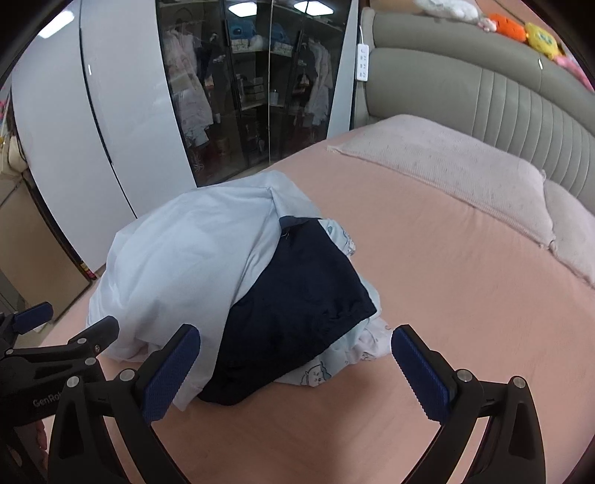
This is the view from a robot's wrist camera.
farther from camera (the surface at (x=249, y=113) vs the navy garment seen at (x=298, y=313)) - The surface at (x=249, y=113).
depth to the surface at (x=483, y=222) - 37.4 cm.
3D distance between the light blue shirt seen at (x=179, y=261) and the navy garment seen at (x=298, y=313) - 14.3 cm.
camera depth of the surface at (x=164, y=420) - 18.7 cm.
